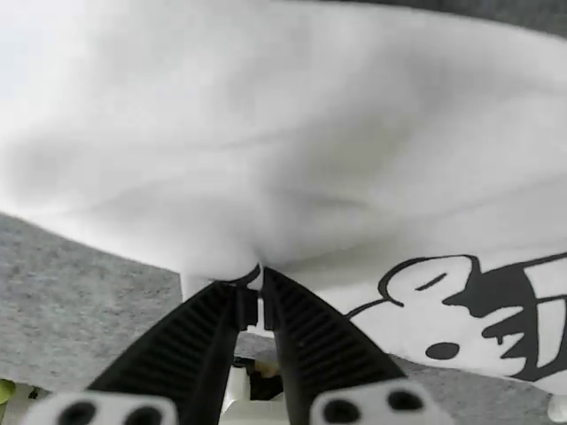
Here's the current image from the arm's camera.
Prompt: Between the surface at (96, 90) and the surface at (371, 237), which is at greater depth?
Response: the surface at (371, 237)

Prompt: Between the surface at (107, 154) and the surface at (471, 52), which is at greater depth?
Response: the surface at (107, 154)

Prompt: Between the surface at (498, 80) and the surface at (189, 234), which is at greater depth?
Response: the surface at (189, 234)

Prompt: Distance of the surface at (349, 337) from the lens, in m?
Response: 0.093 m

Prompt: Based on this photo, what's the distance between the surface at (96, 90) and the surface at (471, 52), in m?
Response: 0.078 m

